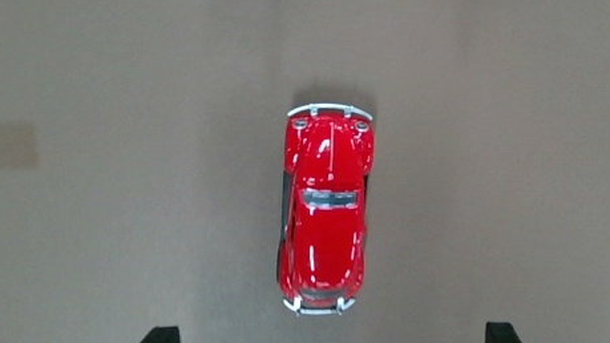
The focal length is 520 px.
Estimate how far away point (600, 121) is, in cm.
30.1
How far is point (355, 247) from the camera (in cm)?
25.8
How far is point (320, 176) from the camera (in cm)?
25.0
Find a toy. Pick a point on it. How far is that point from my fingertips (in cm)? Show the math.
Where the fingertips would meet: at (335, 334), depth ≈ 16.4 cm
Toy: at (330, 140), depth ≈ 25.2 cm
Ahead = object depth - fingertip depth = 25.2 - 16.4 = 8.8 cm
Right of the fingertips ≈ -0.8 cm
Down from the fingertips ≈ -6.2 cm
Distance = √(ahead² + right² + down²) = √(8.8² + (-0.8)² + (-6.2)²) = 10.8 cm
